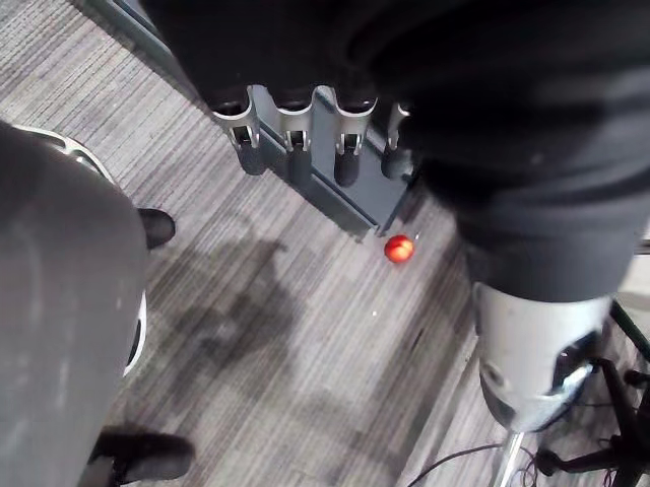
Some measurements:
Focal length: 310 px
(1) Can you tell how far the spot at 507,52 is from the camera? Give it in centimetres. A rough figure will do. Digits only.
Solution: 5
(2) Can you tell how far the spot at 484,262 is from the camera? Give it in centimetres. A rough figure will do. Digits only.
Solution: 8
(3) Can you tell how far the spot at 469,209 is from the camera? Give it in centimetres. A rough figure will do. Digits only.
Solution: 7
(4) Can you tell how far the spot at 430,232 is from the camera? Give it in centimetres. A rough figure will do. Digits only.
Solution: 74
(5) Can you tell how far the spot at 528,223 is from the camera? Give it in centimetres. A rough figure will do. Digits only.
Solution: 6
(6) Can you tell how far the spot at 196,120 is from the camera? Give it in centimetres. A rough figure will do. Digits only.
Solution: 56
